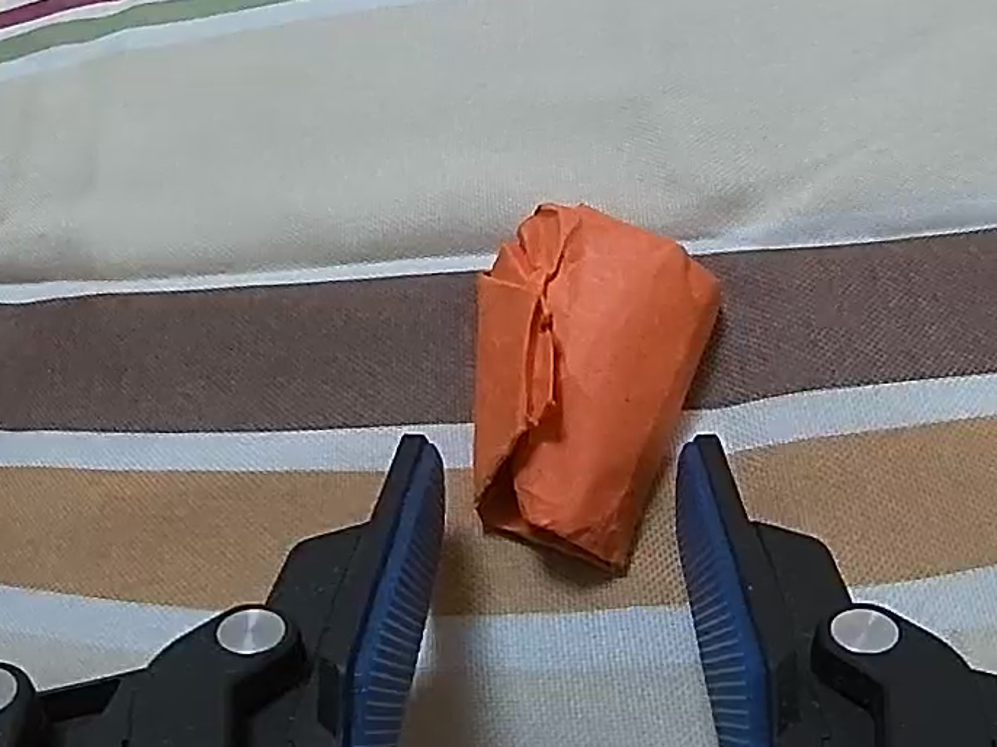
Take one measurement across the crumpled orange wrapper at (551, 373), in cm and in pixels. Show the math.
True span ≈ 3.3 cm
Endpoints: (476, 345), (680, 421)
Apparent span = √((680 - 476)² + (421 - 345)²) = 218 px
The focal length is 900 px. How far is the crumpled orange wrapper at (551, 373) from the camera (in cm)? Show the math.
Distance from the camera = focal length · true span / apparent span = 900 · 3.3 / 218 = 13.6 cm
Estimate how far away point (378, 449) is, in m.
0.138
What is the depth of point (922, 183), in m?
0.157
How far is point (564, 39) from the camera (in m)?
0.194
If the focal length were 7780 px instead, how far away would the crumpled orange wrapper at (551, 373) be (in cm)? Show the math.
Distance from the camera = focal length · true span / apparent span = 7780 · 3.3 / 218 = 117.8 cm
